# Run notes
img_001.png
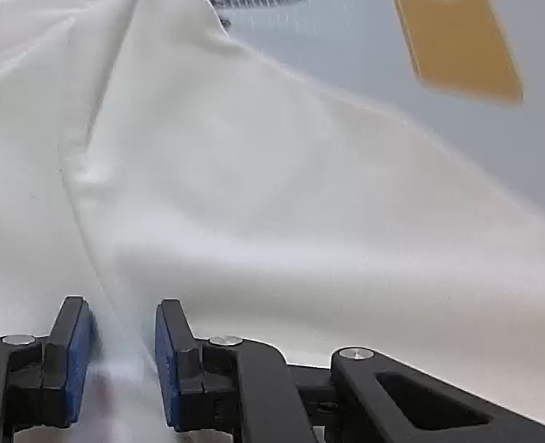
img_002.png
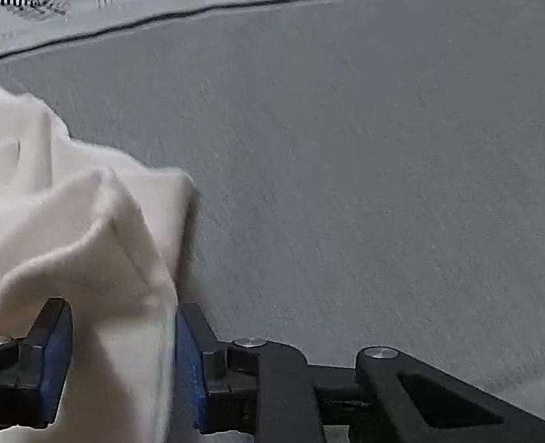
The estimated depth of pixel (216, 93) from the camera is 25.3 cm.
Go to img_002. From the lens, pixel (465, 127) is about 24.9 cm away.
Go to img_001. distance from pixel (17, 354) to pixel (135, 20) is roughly 13.1 cm
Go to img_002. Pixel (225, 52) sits 26.4 cm from the camera.
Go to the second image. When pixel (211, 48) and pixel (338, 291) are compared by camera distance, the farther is pixel (211, 48).
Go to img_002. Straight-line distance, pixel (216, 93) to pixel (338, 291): 10.2 cm.
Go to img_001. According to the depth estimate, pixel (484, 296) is 19.2 cm from the camera.
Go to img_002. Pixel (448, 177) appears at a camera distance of 23.7 cm.
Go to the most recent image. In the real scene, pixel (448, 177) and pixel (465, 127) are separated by 2.8 cm, point to point.
